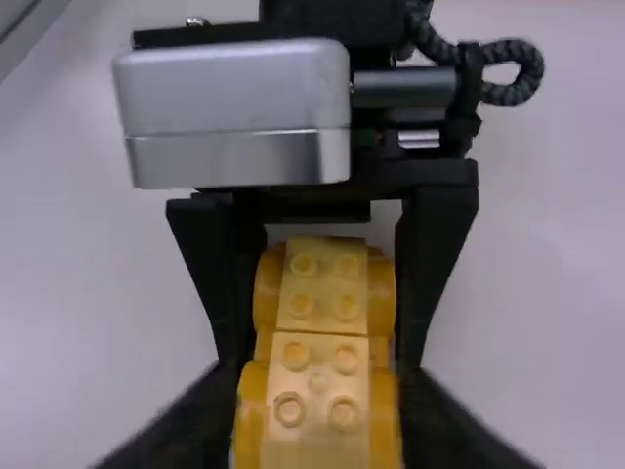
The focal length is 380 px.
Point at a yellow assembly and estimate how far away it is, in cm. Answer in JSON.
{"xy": [317, 386], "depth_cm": 11.3}
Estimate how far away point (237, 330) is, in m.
0.134
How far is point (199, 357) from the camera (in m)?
0.164
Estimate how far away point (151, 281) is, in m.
0.184
